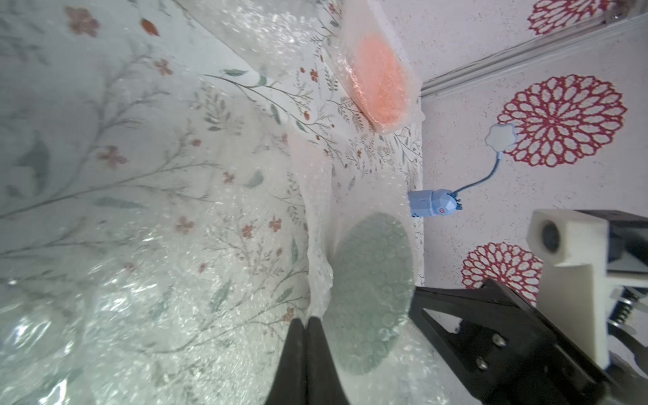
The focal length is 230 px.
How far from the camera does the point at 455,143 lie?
0.656 m

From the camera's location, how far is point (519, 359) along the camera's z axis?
14.7 centimetres

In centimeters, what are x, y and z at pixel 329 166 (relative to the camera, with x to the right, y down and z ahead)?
(2.3, -4.2, 29.6)

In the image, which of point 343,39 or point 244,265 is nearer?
point 244,265

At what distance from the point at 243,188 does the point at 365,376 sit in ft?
0.625

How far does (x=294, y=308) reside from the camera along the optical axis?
0.804 feet

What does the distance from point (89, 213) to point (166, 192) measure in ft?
0.136

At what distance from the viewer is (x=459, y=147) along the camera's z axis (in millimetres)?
648

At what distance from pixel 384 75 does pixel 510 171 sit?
456mm

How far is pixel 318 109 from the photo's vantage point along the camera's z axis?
0.295m

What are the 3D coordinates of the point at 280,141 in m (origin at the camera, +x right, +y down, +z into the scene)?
(-0.034, -0.060, 0.245)

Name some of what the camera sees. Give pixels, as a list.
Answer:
- blue-green plate (372, 280)

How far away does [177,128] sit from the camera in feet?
0.560

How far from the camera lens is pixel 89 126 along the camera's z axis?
0.446 feet

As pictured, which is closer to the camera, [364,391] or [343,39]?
[364,391]

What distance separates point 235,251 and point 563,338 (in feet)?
0.800

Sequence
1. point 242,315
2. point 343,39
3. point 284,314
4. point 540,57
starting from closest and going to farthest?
point 242,315 → point 284,314 → point 343,39 → point 540,57

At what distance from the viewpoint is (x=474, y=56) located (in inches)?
23.17
